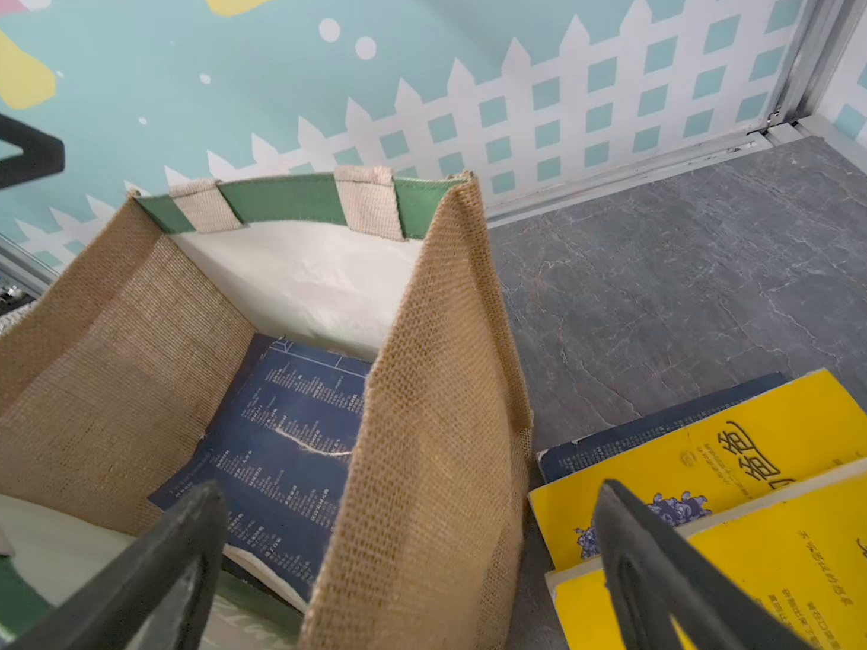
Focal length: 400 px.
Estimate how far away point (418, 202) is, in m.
0.18
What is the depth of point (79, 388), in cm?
23.6
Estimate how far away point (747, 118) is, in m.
0.48
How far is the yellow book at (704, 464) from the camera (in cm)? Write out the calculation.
Real span ≈ 20.4 cm
Endpoints: (538, 524), (861, 409)
Span in the image = √((861 − 538)² + (524 − 409)²) = 343 px
Depth = focal length × real span ÷ span in the image = 400 × 20.4 ÷ 343 = 23.8 cm
